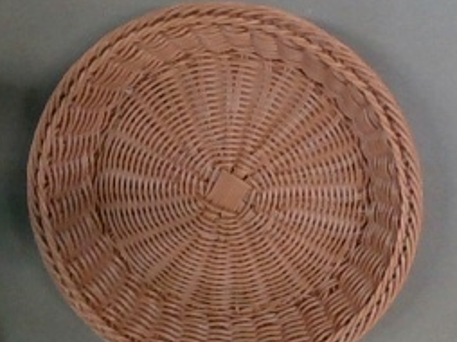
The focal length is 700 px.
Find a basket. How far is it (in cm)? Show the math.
Location: (225, 168)
Endpoints: (29, 192), (420, 192)
Apparent span = 420 - 29 = 391 px
Real span ~ 28.7 cm
Distance from the camera = focal length * real span / apparent span = 700 * 28.7 / 391 = 51.4 cm
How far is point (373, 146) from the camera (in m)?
0.52
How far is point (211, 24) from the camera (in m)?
0.48
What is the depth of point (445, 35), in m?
0.53
